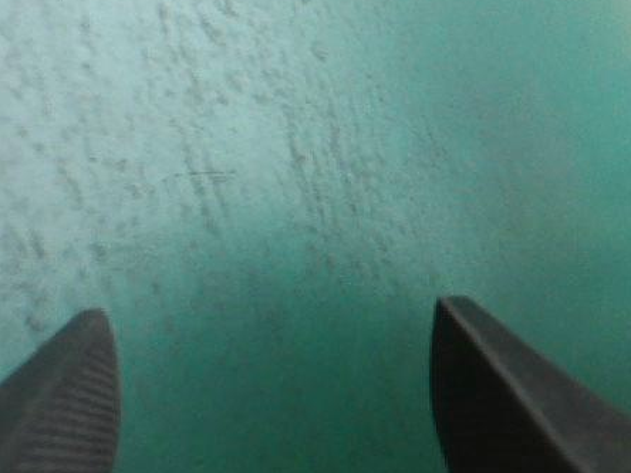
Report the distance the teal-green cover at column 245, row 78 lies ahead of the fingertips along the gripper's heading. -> 166 millimeters or so.
